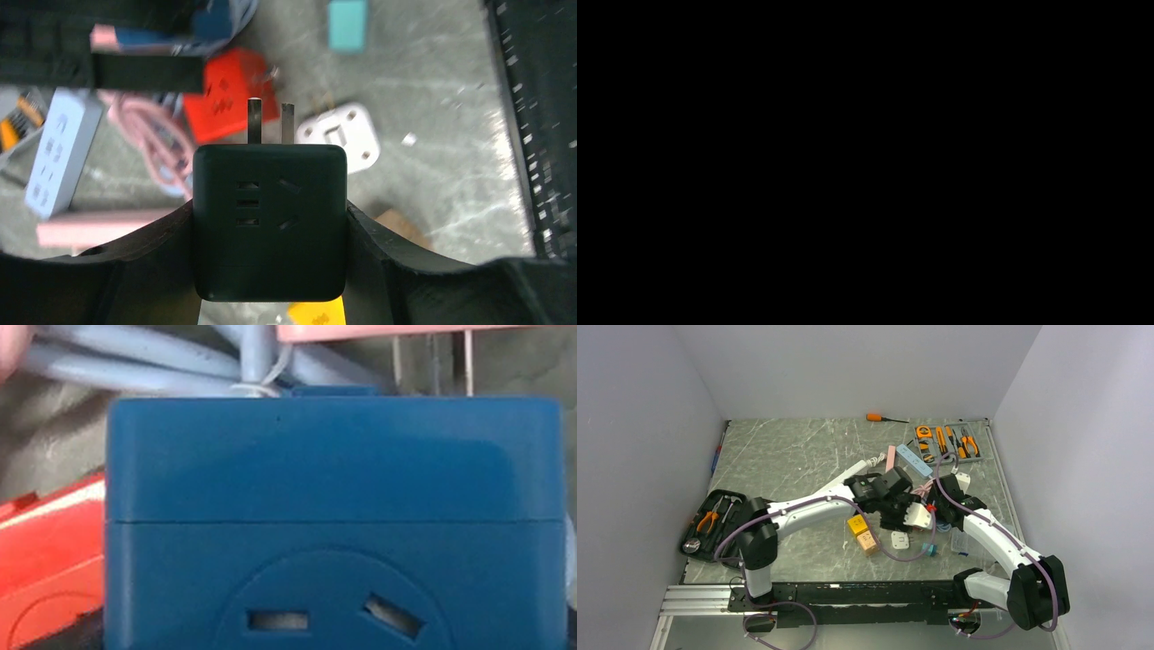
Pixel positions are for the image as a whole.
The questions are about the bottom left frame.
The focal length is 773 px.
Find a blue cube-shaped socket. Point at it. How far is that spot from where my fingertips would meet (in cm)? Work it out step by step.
Where the fingertips would meet: at (344, 591), depth ~ 14.9 cm
Blue cube-shaped socket: at (336, 606), depth ~ 9.7 cm
Forward = object depth - fingertip depth = 9.7 - 14.9 = -5.2 cm
Right of the fingertips ~ 0.1 cm
Down from the fingertips ~ -0.4 cm
Total distance = sqrt(forward**2 + right**2 + down**2) = sqrt((-5.2)**2 + 0.1**2 + (-0.4)**2) = 5.2 cm
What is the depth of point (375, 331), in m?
0.14
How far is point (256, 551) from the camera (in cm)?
9.7
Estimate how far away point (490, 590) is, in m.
0.10
